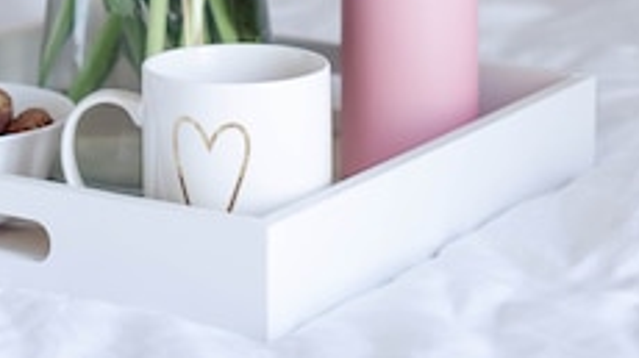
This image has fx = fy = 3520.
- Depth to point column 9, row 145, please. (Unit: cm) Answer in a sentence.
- Relative to the camera, point column 9, row 145 sits at a depth of 168.0cm.
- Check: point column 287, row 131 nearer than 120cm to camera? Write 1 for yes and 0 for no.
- 0
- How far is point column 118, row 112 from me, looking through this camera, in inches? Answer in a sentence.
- The distance from the camera to point column 118, row 112 is 66.3in.
